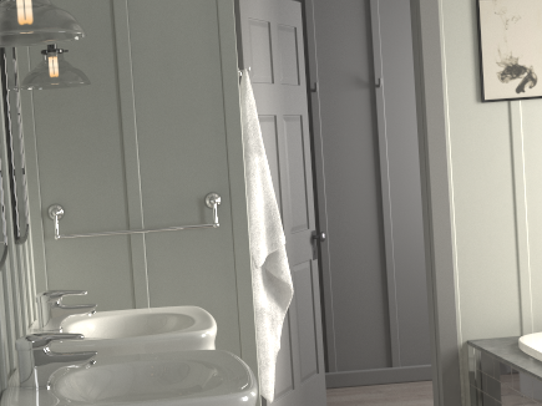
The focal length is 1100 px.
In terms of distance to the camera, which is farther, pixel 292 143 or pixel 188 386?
pixel 292 143

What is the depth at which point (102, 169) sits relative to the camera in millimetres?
3761

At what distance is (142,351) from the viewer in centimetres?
301

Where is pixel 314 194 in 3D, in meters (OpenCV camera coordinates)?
(0.24, -0.04, 6.26)

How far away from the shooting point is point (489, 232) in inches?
199

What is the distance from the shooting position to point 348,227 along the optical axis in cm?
629

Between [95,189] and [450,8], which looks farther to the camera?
[450,8]

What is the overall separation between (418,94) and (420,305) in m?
1.73

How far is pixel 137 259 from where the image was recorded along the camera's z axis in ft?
12.4

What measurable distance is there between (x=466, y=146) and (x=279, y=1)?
113 centimetres

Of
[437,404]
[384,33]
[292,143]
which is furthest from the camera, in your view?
[384,33]

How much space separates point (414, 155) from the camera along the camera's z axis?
20.8ft

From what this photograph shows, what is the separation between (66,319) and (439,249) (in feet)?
7.31

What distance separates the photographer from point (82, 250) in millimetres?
3761

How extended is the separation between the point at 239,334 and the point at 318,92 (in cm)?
262

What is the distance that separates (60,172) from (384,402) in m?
2.78

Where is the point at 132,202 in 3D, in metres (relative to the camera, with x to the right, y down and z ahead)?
(-0.48, 0.00, 3.77)

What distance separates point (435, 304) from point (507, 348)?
37 centimetres

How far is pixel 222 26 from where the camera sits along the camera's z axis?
3798 mm

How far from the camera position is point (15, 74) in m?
3.37

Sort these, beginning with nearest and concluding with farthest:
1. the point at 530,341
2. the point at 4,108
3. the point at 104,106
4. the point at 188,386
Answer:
the point at 188,386, the point at 4,108, the point at 104,106, the point at 530,341

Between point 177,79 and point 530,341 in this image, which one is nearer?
point 177,79

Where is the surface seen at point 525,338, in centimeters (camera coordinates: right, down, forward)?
(107, 58, 485)
